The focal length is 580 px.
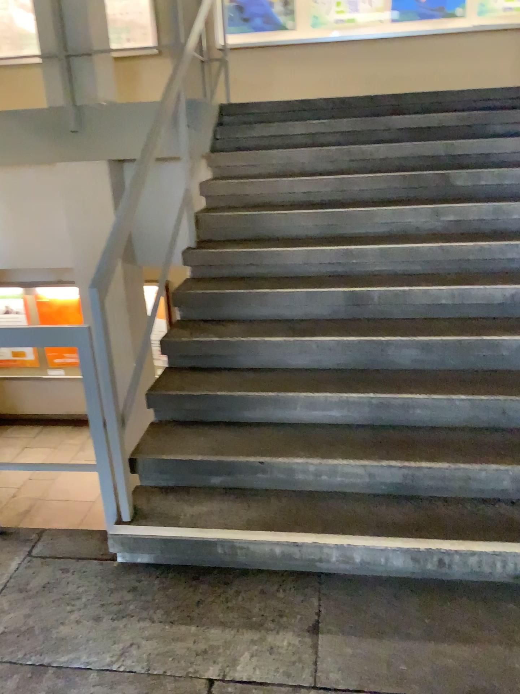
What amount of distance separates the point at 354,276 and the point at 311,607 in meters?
1.72

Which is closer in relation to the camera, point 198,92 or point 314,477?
point 314,477

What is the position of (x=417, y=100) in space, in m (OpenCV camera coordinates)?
(1.13, -1.71, 4.12)

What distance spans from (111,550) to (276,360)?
43.7 inches

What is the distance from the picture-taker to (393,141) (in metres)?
3.83

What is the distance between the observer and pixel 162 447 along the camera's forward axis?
245 cm

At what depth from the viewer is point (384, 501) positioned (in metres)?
2.29

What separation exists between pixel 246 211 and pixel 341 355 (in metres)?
1.24

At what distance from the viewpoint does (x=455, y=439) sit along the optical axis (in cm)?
239

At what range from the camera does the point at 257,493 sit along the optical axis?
239 centimetres

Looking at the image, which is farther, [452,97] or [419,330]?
[452,97]

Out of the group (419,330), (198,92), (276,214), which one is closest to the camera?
(419,330)

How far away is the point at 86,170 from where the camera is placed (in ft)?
13.7

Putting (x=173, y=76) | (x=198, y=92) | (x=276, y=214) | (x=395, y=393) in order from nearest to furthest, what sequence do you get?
(x=395, y=393) < (x=173, y=76) < (x=276, y=214) < (x=198, y=92)

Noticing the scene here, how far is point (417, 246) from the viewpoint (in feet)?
10.6

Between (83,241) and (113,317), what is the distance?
81 centimetres

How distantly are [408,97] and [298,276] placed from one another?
1960 mm

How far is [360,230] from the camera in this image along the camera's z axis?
3.33 m

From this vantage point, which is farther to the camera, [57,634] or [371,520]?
[371,520]

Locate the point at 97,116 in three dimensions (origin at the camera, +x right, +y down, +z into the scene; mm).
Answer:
(-1105, -1525, 3949)

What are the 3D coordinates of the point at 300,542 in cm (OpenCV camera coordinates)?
(15, 74, 210)

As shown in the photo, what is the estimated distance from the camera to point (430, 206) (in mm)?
3361

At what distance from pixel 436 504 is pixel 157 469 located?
115cm
